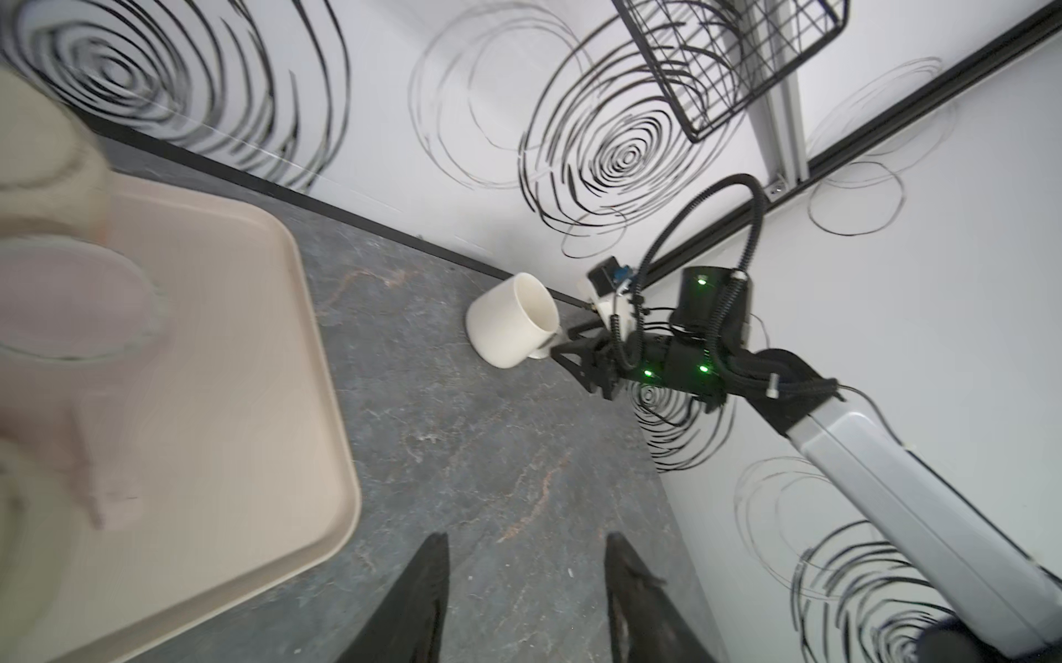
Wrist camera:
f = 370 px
Hey, how wide's the mug near (511, 327)?
118 mm.
How far does the beige tray near (230, 402) lie from the point of view of this shot?
249 mm.
how far away is the beige tray near (230, 402) from the mug near (511, 327)
258 mm.
